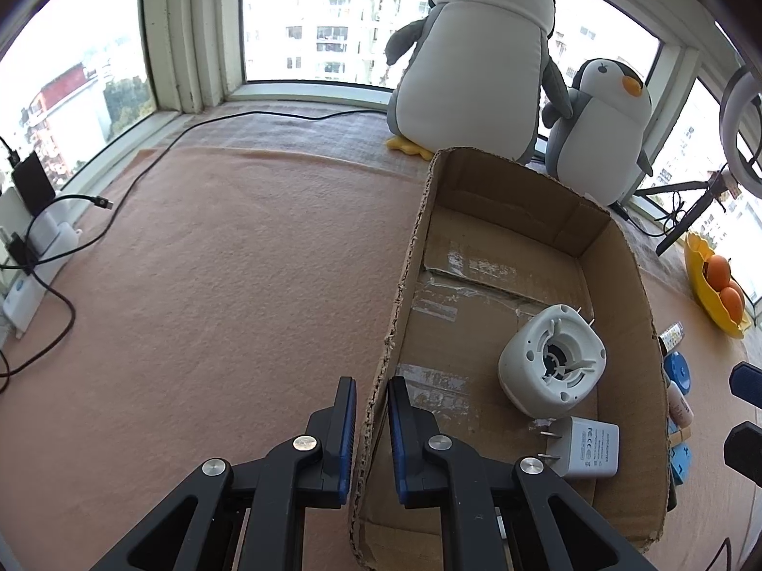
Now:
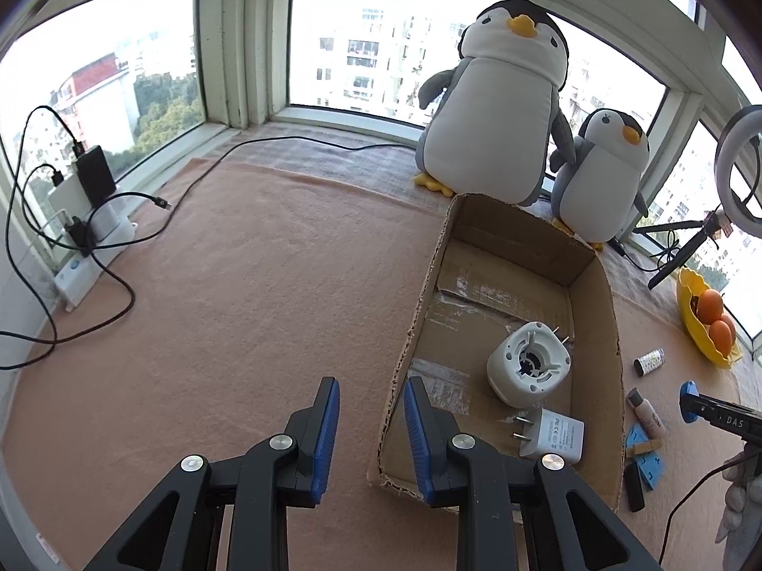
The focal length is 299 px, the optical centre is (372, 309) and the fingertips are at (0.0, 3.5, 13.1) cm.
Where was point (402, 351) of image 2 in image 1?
[382, 356]
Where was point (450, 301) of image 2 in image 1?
[442, 284]
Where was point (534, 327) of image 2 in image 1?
[559, 312]
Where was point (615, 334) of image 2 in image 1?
[648, 314]
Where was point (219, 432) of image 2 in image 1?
[165, 476]
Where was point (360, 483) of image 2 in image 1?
[340, 537]
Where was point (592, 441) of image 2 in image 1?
[628, 450]
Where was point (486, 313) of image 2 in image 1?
[489, 294]
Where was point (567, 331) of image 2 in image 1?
[587, 312]
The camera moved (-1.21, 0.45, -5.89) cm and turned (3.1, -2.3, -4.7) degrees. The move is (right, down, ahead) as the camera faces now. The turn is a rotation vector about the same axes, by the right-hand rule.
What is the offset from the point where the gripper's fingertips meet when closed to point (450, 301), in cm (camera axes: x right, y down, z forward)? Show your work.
Same point in image 1: (442, 284)
Lens distortion: small
Without the rotation = (442, 284) rotated by (-3.1, 2.3, 4.7) degrees = (456, 306)
Parallax in x = 456 - 450 = 6 px, too small to triangulate
Estimated depth ≈ 25.5 cm
Right of the camera ≈ 6.8 cm
Down from the camera ≈ -0.6 cm
Offset = (right, down, depth) - fingertips = (6.8, -0.6, 25.5) - (0.0, 3.5, 13.1) = (6.8, -4.1, 12.4) cm
Between the fingers? no
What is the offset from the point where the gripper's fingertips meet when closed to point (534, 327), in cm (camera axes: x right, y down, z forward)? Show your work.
Same point in image 1: (559, 312)
Lens distortion: too large to triangulate
Estimated depth ≈ 18.8 cm
Right of the camera ≈ 11.4 cm
Down from the camera ≈ 1.3 cm
Offset = (right, down, depth) - fingertips = (11.4, 1.3, 18.8) - (0.0, 3.5, 13.1) = (11.4, -2.2, 5.7) cm
Between the fingers? no
